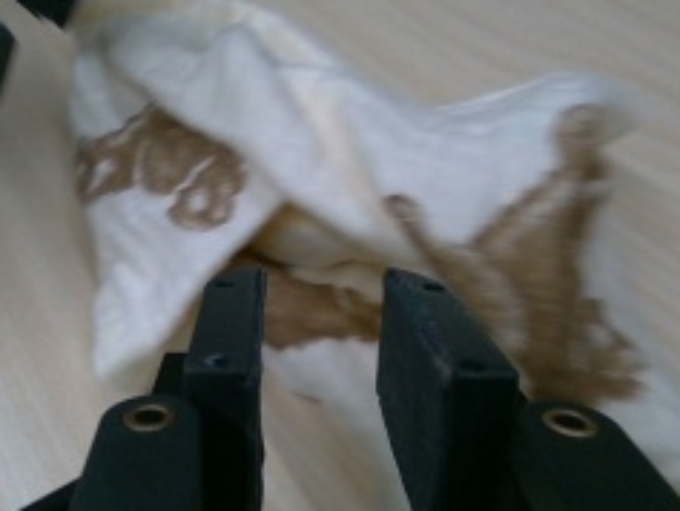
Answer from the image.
* **pixel (10, 469) depth:** 14.9 cm
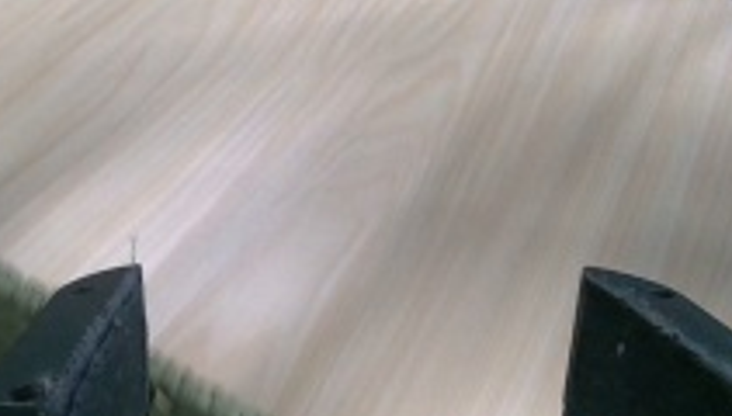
* **pixel (608, 383) depth:** 9.4 cm
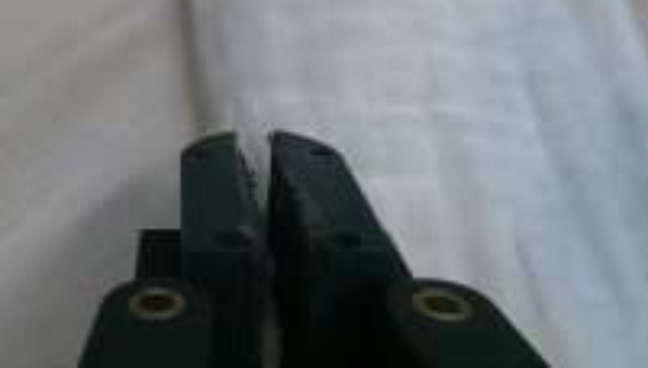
* **pixel (565, 108) depth:** 12.2 cm
